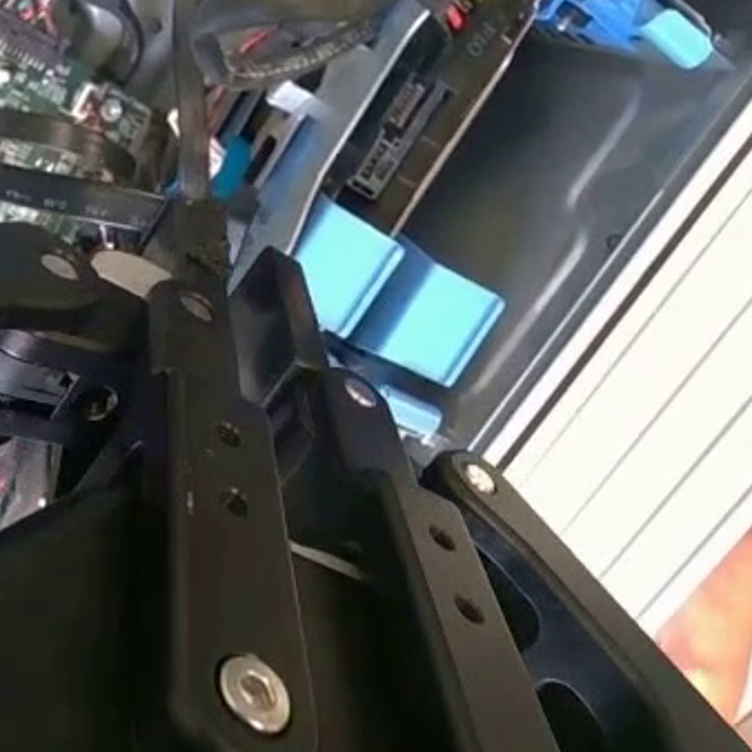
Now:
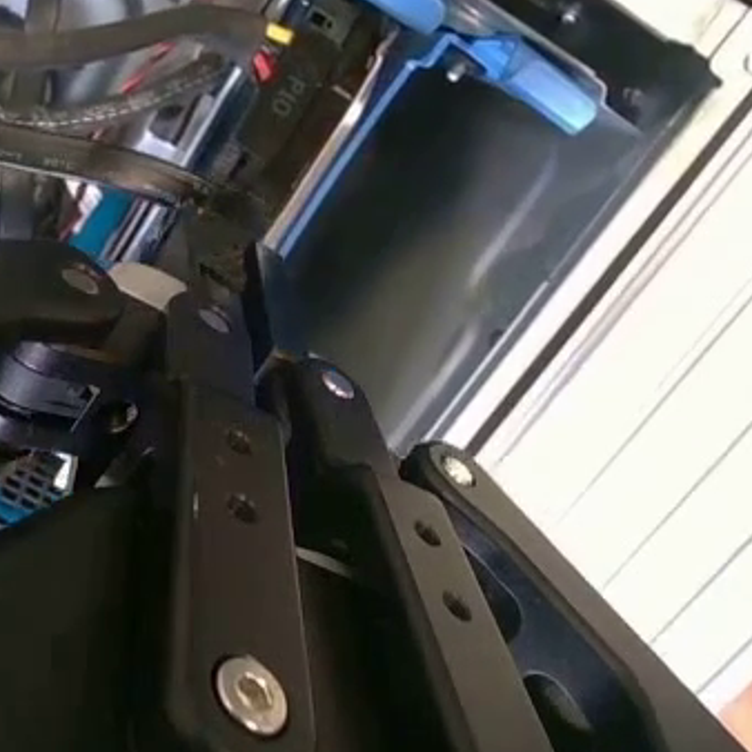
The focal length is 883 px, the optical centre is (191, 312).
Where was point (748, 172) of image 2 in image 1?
hidden
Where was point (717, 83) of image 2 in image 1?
out of view
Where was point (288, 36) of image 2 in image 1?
out of view
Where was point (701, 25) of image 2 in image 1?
out of view
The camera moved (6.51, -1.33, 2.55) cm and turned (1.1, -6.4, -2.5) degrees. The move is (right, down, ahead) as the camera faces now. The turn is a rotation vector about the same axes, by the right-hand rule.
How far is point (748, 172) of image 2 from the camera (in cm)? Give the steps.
Same point in image 1: hidden, so can't triangulate
Depth: about 32.1 cm
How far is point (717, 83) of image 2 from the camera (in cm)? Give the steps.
Same point in image 1: out of view, so can't triangulate
Depth: about 14.1 cm
